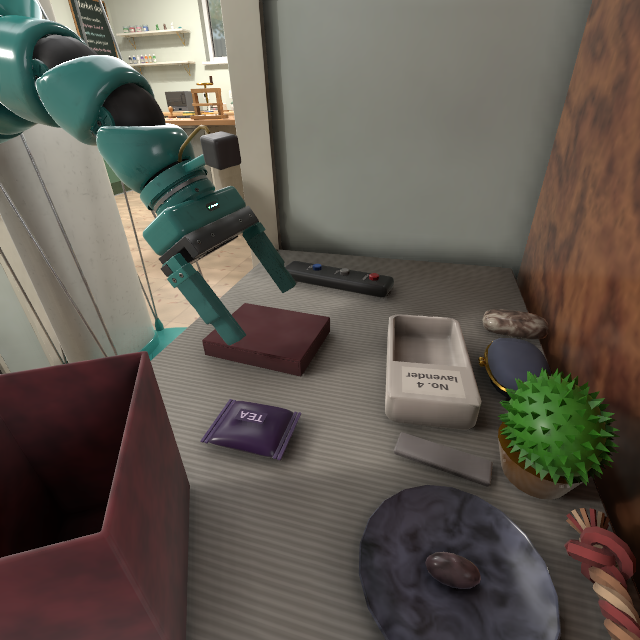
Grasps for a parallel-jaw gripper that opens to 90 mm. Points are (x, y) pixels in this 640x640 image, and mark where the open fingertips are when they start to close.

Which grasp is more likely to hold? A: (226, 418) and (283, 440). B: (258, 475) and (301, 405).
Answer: B

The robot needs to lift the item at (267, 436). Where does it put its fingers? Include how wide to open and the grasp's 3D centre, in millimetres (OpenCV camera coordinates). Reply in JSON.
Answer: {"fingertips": [[211, 415], [300, 447]], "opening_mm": 86, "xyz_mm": [-55, 91, 307]}

